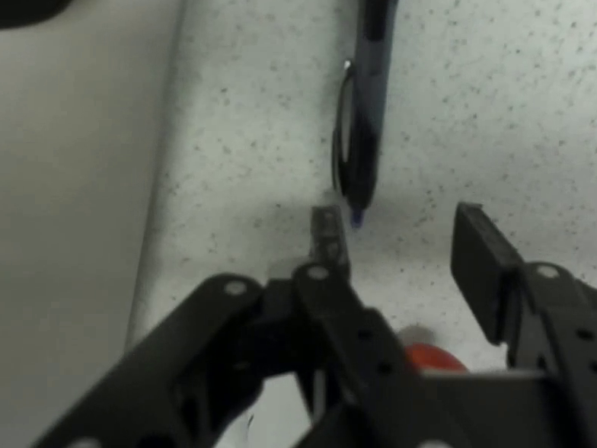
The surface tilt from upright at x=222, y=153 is 90°.
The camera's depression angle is 49°.
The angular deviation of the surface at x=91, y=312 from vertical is 86°.
